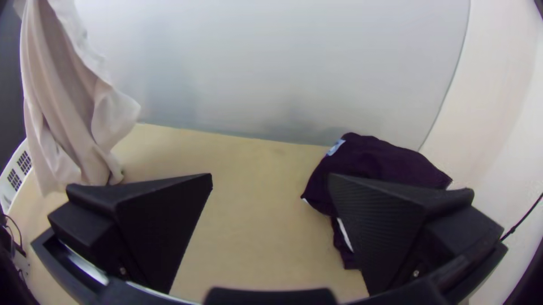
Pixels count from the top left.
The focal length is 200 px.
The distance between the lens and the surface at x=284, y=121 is 0.647 metres.
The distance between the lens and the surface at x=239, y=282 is 0.245 metres.
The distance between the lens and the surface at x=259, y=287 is 0.240 metres.
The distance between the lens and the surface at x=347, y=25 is 0.442 metres.
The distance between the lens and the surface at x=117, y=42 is 0.509 metres.
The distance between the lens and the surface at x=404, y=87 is 0.521 metres.
